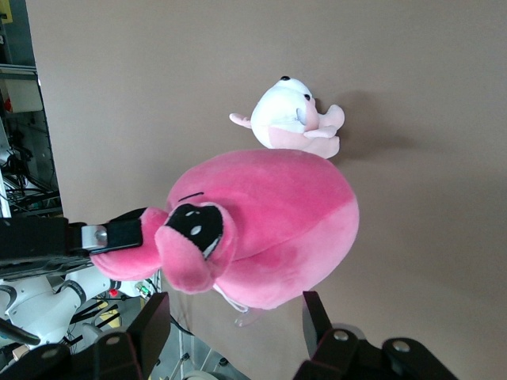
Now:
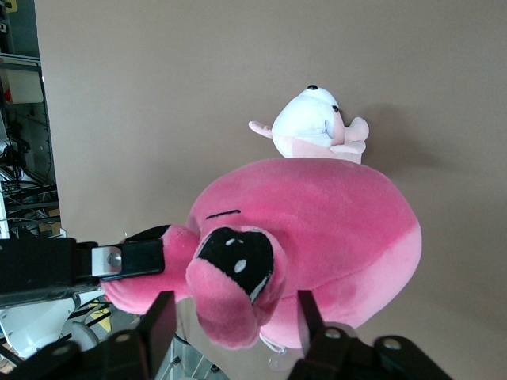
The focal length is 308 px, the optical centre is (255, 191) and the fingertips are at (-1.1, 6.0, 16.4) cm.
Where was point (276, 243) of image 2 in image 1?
[226, 213]
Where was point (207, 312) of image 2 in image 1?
[169, 263]
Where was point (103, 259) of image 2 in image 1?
[91, 234]
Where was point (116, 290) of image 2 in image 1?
[103, 261]
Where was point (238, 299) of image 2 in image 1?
[193, 254]
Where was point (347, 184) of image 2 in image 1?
[291, 168]
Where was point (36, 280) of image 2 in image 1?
[37, 249]
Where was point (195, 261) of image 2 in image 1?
[161, 228]
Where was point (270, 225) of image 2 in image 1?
[226, 202]
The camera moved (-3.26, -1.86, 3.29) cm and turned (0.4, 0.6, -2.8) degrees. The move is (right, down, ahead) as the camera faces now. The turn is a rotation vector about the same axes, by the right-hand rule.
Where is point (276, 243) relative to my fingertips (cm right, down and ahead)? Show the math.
Same point in image 1: (226, 213)
Lens distortion: small
Corrected for the turn = (226, 213) rotated by (-0.4, -0.6, 2.8) degrees = (222, 214)
Shift in x = 222 − 276 = -54 px
Pixels from centre = 222 − 255 = -33 px
Depth = (focal length × move right − pixels from centre × move ahead) / shift = (308 × (-3.26) − (-33) × 3.29) / (-54) = (-1004.08 − (-108.57)) / (-54) = -895.51 / (-54) = 16.6 cm
Right of the camera = (x − centre x) × depth / focal length = (276 − 255) × 16.6 / 308 = 1.1 cm
Down from the camera = (y − centre y) × depth / focal length = (243 − 191) × 16.6 / 308 = 2.8 cm
Offset = (right, down, depth) − fingertips = (1.1, 2.8, 16.6) − (-1.1, 6.0, 16.4) = (2.2, -3.2, 0.2) cm
Is that point where the fingertips would close? no
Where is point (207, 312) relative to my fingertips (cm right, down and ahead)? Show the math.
Same point in image 1: (169, 263)
Lens distortion: small
Corrected for the turn = (169, 263) rotated by (-0.4, -0.6, 2.8) degrees = (162, 261)
Shift in y = 261 − 312 = -51 px
Pixels from centre = 261 − 191 = 70 px
Depth = (focal length × move down − pixels from centre × move ahead) / shift = (308 × (-1.86) − 70 × 3.29) / (-51) = (-572.88 − 230.3) / (-51) = -803.18 / (-51) = 15.7 cm
Right of the camera = (x − centre x) × depth / focal length = (207 − 255) × 15.7 / 308 = -2.4 cm
Down from the camera = (y − centre y) × depth / focal length = (312 − 191) × 15.7 / 308 = 6.2 cm
Offset = (right, down, depth) − fingertips = (-2.4, 6.2, 15.7) − (-1.1, 6.0, 16.4) = (-1.3, 0.2, -0.7) cm
Is that point where the fingertips would close? yes
